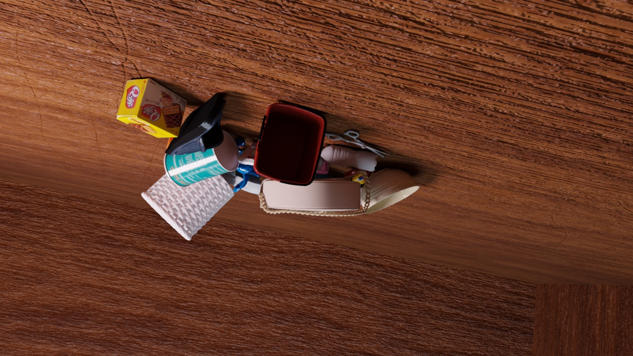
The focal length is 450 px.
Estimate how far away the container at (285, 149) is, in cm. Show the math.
Edge pixels: (298, 107), (280, 182)
Real size across the line of sight ≈ 14.4 cm
Apparent size = √((298 − 280)² + (182 − 107)²) = 77 px
Distance = focal length × real size ÷ apparent size = 450 × 14.4 ÷ 77 = 84.2 cm
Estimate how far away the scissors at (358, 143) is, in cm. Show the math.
Edge pixels: (325, 133), (389, 155)
Real size across the line of sight ≈ 14.7 cm
Apparent size = √((389 − 325)² + (155 − 133)²) = 68 px
Distance = focal length × real size ÷ apparent size = 450 × 14.7 ÷ 68 = 97.3 cm
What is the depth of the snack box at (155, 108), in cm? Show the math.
Edge pixels: (122, 96), (182, 123)
Real size across the line of sight ≈ 12.9 cm
Apparent size = √((182 − 122)² + (123 − 96)²) = 66 px
Distance = focal length × real size ÷ apparent size = 450 × 12.9 ÷ 66 = 88.0 cm
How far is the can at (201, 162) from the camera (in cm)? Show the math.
Edge pixels: (167, 174), (237, 146)
Real size across the line of sight ≈ 17.7 cm
Apparent size = √((237 − 167)² + (174 − 146)²) = 75 px
Distance = focal length × real size ÷ apparent size = 450 × 17.7 ÷ 75 = 106.2 cm
